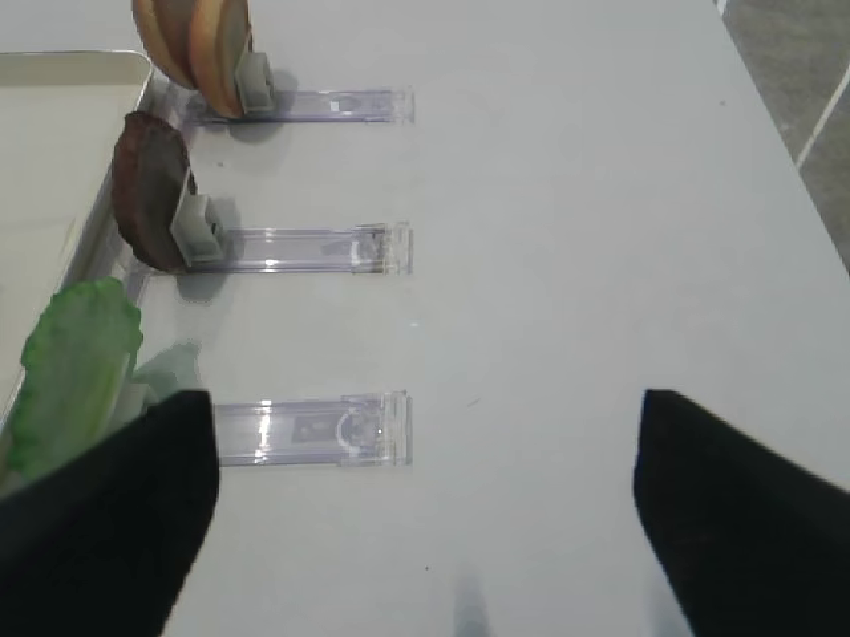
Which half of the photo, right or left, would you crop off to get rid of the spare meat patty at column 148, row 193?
Left
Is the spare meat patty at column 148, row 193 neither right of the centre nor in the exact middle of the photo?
Yes
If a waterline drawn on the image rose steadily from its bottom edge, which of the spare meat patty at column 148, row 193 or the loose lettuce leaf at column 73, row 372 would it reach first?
The loose lettuce leaf
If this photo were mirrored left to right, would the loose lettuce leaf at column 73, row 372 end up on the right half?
Yes
